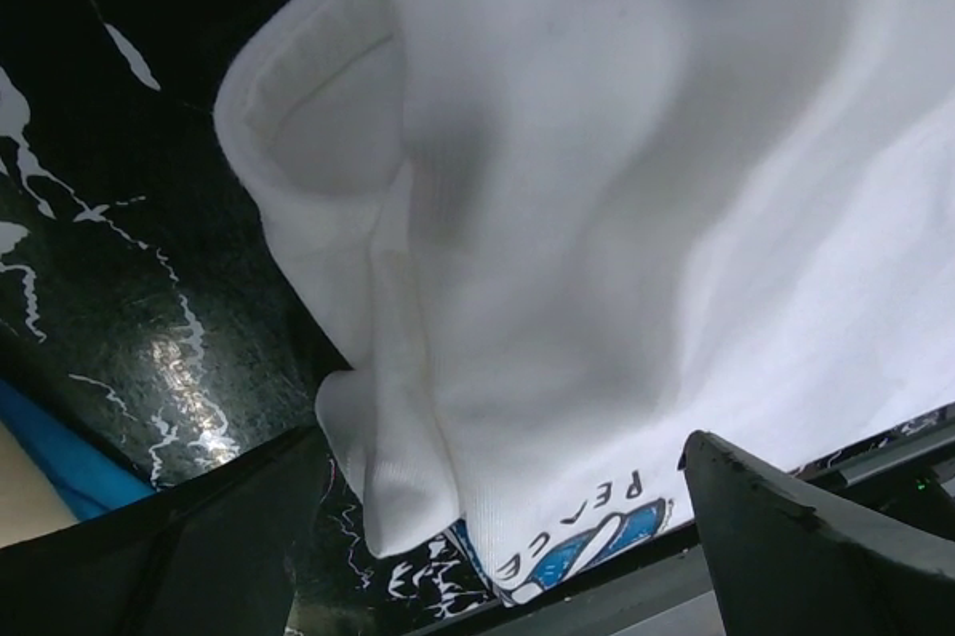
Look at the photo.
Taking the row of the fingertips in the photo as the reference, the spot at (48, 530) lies below it.
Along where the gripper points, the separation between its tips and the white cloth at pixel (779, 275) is 0.6 inches.
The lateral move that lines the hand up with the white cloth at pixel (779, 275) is 2.3 inches right.
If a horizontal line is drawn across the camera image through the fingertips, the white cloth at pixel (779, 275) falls above it.
